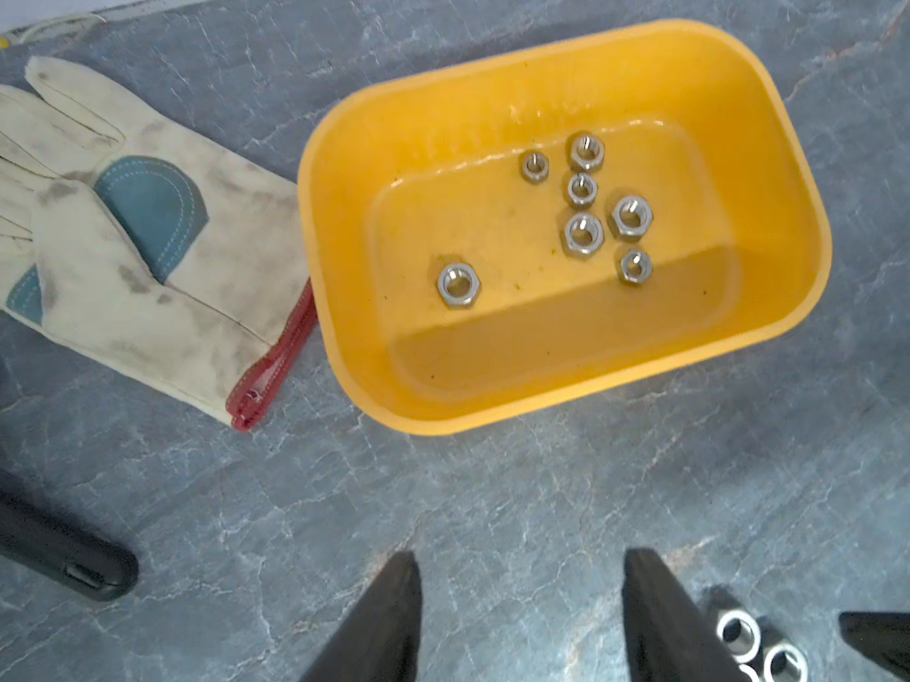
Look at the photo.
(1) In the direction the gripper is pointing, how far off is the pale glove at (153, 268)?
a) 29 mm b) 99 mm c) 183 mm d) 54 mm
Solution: c
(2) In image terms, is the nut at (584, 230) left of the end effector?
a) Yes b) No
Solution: b
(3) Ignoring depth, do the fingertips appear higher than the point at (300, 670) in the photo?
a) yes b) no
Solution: a
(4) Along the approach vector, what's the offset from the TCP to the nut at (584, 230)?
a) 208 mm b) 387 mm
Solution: a
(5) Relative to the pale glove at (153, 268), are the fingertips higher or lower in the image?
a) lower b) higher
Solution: a
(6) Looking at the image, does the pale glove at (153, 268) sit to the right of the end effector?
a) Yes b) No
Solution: b
